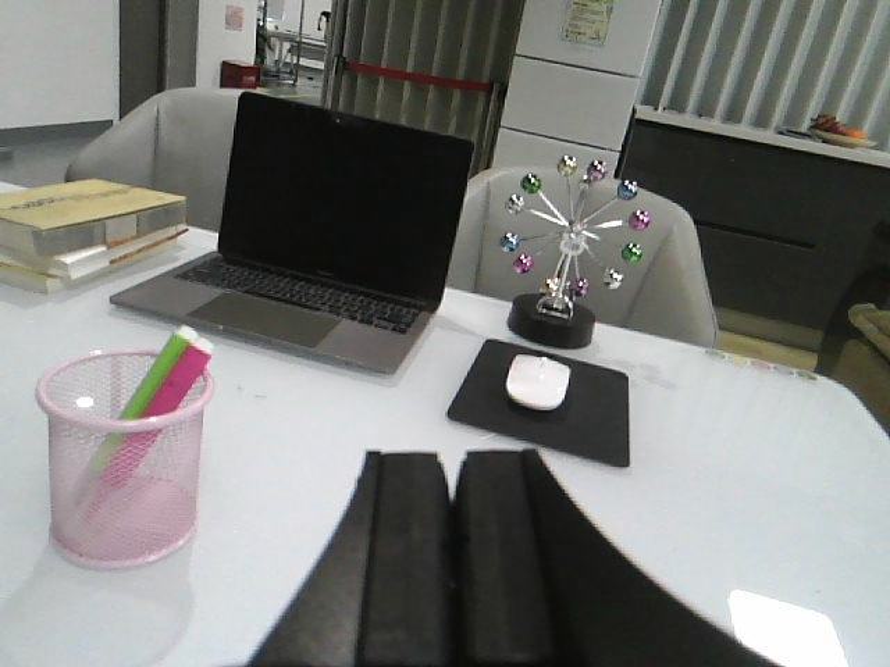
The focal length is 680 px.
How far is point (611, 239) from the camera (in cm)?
105.1
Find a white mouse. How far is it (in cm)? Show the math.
Pixel: (536, 378)
Endpoints: (508, 372), (565, 391)
Size in pixels = √((565 - 508)² + (391 - 372)²) = 60 px
Actual size ≈ 5.7 cm
Depth = focal length · actual size / size in pixels = 680 · 5.7 / 60 = 64.6 cm
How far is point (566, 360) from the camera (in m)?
0.768
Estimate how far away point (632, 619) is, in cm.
7.4
